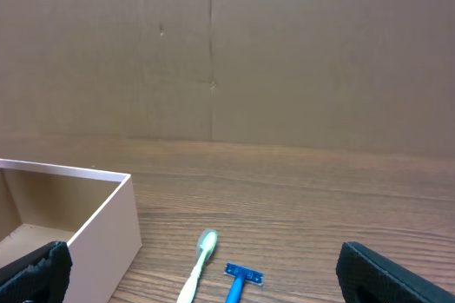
- In the image, to move the blue razor located at <243, 273> to the box located at <20, 205>, is the direction down or up?
- up
- If the robot picked up the box located at <20, 205>, would it need to carry it left or right to reach the blue razor located at <243, 273>?
- right
- The green toothbrush located at <208, 237>: which way does the box located at <20, 205> have to move to get there, right or left?
- right
- Moving 30 centimeters along the pointing direction, do the gripper's fingertips undershoot the blue razor located at <243, 273>? (yes/no)
- no
